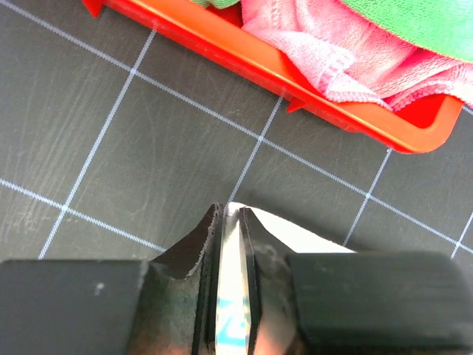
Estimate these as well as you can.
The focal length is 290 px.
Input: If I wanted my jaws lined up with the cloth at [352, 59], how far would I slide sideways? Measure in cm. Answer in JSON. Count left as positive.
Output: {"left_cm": -5}
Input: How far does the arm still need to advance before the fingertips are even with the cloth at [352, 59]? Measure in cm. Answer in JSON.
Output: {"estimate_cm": 3}
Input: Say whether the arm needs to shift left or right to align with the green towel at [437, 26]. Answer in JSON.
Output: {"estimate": "right"}
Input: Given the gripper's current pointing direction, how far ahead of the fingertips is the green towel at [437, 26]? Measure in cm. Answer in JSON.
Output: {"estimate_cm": 6}
